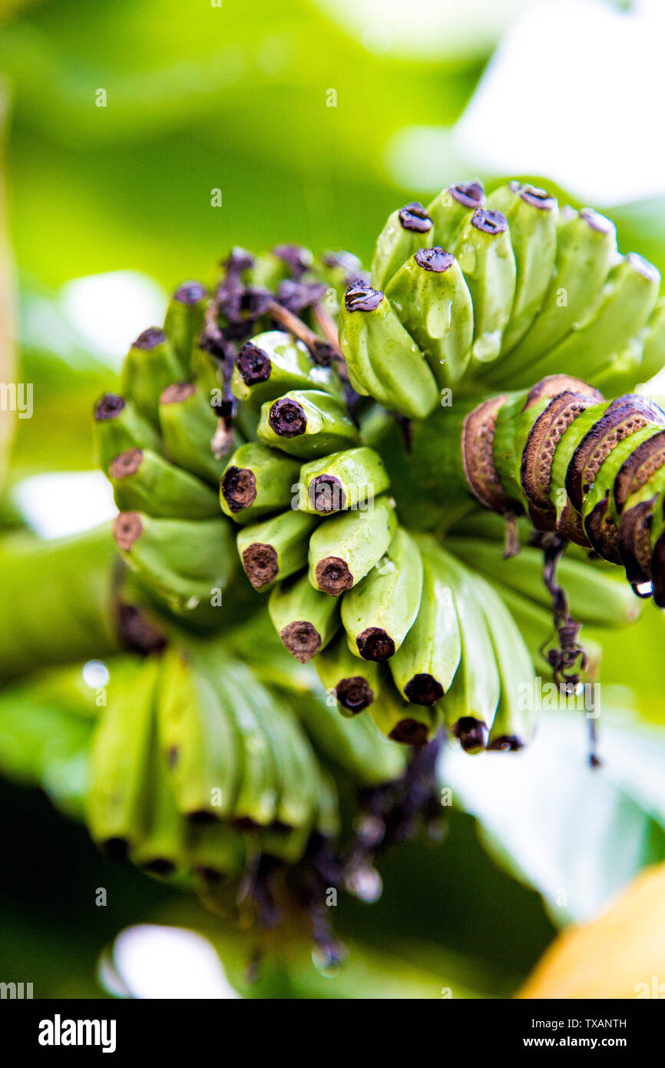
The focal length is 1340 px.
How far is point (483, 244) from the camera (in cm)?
67.8
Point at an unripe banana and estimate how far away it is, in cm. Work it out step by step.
Position in the image: (527, 250)
Opposite edges: (508, 350), (527, 186)
Size in the image = √((527 − 508)² + (350 − 186)²) = 165 px
Actual size ≈ 8.7 cm
Distance = focal length × actual size / size in the image = 1340 × 8.7 / 165 = 70.7 cm
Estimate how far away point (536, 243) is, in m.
0.706
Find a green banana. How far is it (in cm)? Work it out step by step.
Position in the image: (472, 667)
Opposite edges: (451, 542), (476, 752)
Size in the image = √((476 − 451)² + (752 − 542)²) = 211 px
Actual size ≈ 10.8 cm
Distance = focal length × actual size / size in the image = 1340 × 10.8 / 211 = 68.6 cm
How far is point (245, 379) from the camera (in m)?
0.692
